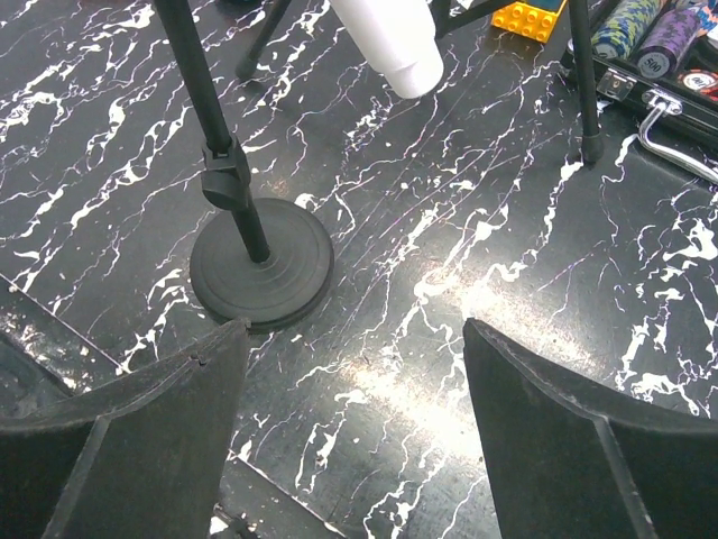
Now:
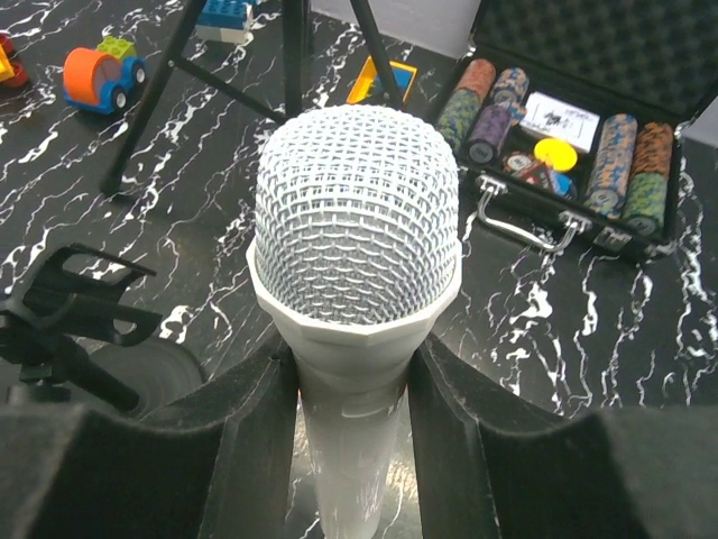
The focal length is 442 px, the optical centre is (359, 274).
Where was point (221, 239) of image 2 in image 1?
[350, 134]
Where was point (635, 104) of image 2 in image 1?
out of view
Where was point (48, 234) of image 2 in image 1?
[186, 112]
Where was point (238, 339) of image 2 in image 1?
[360, 234]
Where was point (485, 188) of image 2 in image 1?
[654, 104]
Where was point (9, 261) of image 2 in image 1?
[150, 134]
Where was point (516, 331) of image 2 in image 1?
[670, 269]
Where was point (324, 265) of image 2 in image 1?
moved
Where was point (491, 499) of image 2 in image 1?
on the gripper
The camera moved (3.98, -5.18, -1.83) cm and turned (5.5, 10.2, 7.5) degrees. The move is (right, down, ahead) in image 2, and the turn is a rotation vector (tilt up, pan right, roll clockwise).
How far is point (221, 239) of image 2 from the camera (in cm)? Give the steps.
Match in image 1: (350, 134)
Lens distortion: small
Corrected for the turn = (350, 134) rotated by (-5.5, -10.2, -7.5) degrees = (256, 184)
Shift in y = 184 − 239 = -55 px
Pixels from centre = 184 − 274 = -90 px
Depth = (focal length × move down − pixels from centre × move ahead) ÷ shift = (442 × (-5.18) − (-90) × (-1.83)) ÷ (-55) = (-2289.56 − 164.7) ÷ (-55) = -2454.26 ÷ (-55) = 44.6 cm
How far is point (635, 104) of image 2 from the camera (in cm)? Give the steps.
Match in image 1: out of view, so can't triangulate
Estimated depth ≈ 55.7 cm
